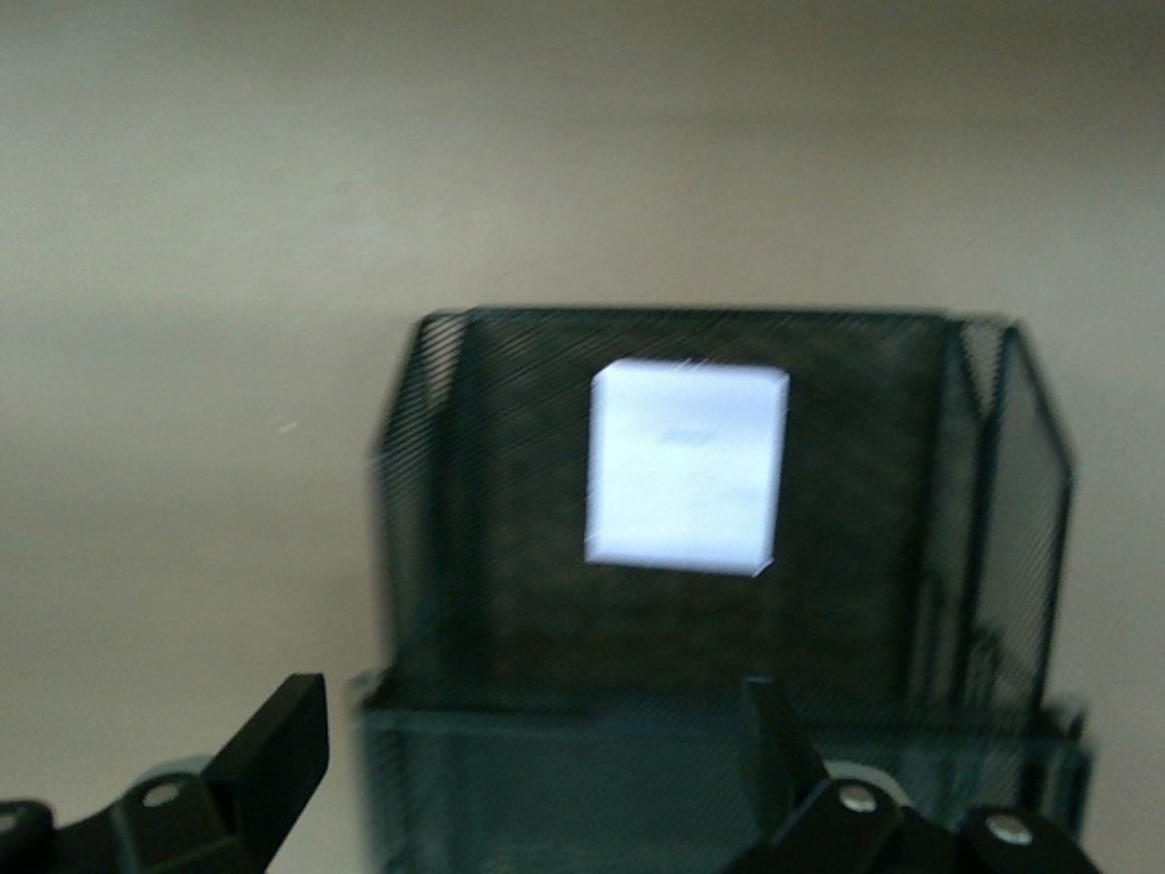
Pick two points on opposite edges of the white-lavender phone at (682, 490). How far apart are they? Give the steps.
Real span ≈ 8.7 cm
Edge pixels: (678, 568), (691, 363)
Span in pixels = √((691 - 678)² + (568 - 363)²) = 205 px
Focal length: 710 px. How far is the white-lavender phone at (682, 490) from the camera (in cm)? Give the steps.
Depth = focal length · real span / span in pixels = 710 · 8.7 / 205 = 30.1 cm
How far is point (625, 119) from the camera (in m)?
0.342
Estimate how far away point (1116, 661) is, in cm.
37.4
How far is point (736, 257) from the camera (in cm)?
35.0
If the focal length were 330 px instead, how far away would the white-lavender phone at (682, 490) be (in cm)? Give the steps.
Depth = focal length · real span / span in pixels = 330 · 8.7 / 205 = 14.0 cm
